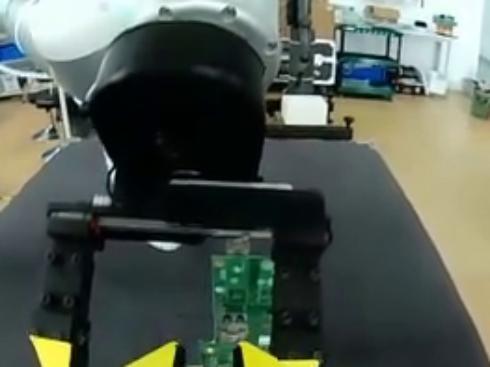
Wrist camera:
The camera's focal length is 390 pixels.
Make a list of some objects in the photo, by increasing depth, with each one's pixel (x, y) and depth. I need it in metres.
white box: [297, 110], 2.496 m
blue box: [375, 71], 3.589 m

